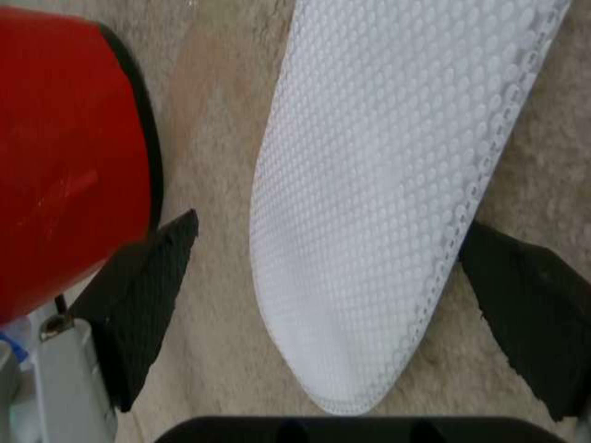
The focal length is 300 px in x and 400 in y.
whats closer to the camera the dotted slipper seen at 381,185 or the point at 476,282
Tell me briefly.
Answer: The point at 476,282.
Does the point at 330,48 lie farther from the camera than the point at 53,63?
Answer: no
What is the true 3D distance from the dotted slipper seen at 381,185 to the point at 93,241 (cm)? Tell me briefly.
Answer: 24 cm or so.
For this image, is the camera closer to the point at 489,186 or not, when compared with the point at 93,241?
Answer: yes
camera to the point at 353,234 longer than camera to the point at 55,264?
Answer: no
